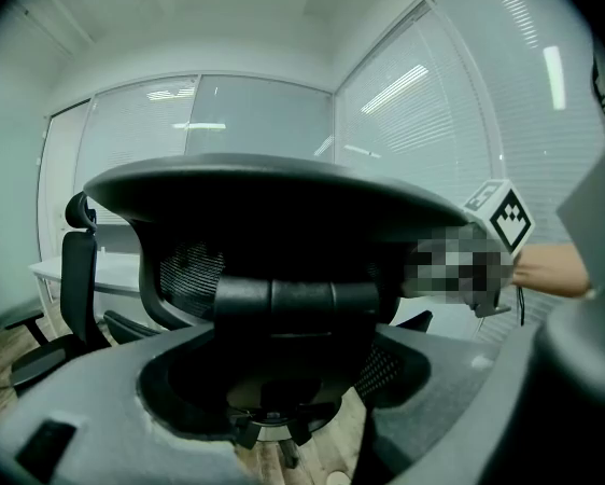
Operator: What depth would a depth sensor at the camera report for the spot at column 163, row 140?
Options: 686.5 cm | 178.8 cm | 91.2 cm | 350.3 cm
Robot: 91.2 cm
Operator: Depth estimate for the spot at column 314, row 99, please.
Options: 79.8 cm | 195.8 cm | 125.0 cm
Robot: 125.0 cm
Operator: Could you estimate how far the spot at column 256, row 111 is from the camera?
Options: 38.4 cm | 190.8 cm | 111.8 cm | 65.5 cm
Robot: 111.8 cm
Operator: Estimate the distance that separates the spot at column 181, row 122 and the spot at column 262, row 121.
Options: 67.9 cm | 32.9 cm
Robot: 67.9 cm
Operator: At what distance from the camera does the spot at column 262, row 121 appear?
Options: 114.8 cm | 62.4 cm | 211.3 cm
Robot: 114.8 cm
